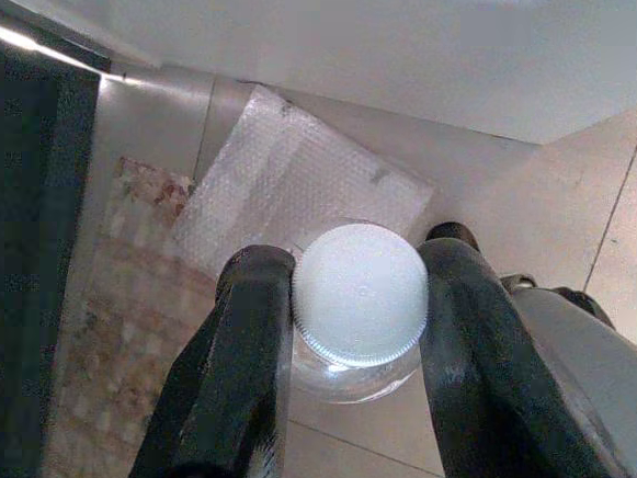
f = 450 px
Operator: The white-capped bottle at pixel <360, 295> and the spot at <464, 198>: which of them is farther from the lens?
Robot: The spot at <464, 198> sits farther back.
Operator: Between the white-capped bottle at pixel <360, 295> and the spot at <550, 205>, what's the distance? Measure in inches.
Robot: Somewhere around 23.5 inches.
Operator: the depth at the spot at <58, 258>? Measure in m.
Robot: The spot at <58, 258> sits about 0.770 metres away.
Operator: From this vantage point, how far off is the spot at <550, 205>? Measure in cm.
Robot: Around 59.7 centimetres.
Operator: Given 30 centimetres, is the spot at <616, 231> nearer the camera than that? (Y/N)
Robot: N.
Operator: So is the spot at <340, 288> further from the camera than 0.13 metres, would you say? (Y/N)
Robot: N.
